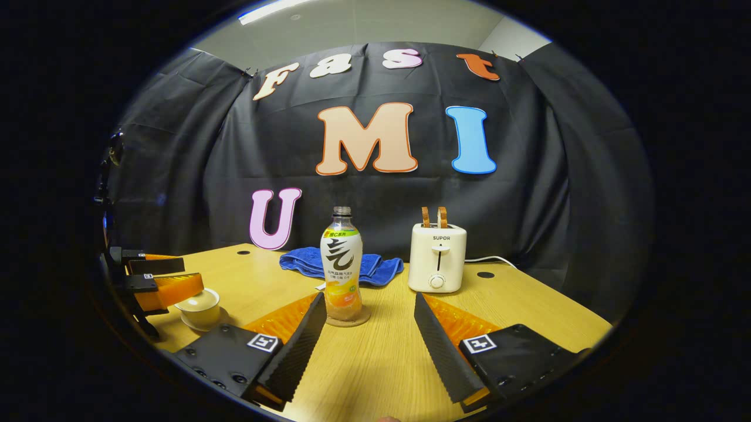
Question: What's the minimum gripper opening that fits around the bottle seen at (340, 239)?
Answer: 56 mm wide.

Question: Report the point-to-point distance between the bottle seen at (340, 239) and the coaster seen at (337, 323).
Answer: Looks like 175 mm.

